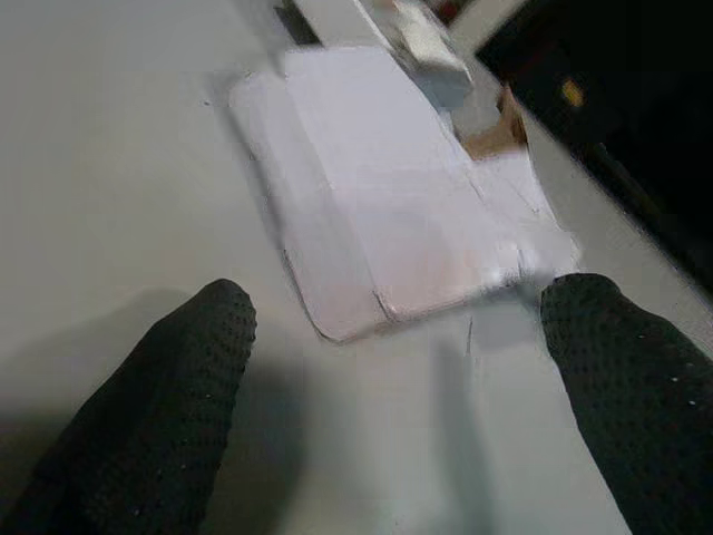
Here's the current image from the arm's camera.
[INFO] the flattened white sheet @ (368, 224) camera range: 12.8cm
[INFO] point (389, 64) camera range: 16.1cm
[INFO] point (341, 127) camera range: 14.1cm
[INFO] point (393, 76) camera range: 15.9cm
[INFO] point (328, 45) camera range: 19.2cm
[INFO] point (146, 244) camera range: 9.9cm
